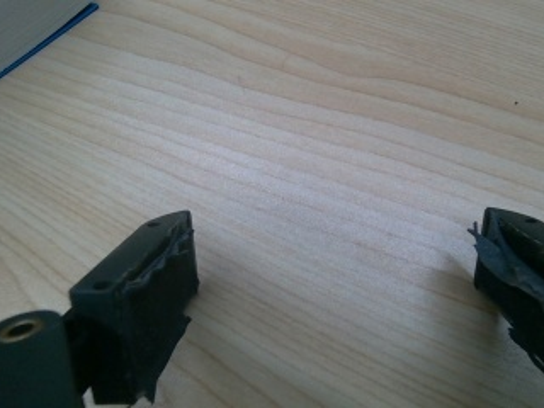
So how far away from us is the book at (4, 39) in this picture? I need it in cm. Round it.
I'd say 15cm.

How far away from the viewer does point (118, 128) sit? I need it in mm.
It's 135mm away.

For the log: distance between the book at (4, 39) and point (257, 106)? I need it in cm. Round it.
Straight line: 10cm.

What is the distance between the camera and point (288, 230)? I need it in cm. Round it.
About 11cm.

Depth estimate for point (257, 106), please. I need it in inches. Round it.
The camera is 5in from point (257, 106).

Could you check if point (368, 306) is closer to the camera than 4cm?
no

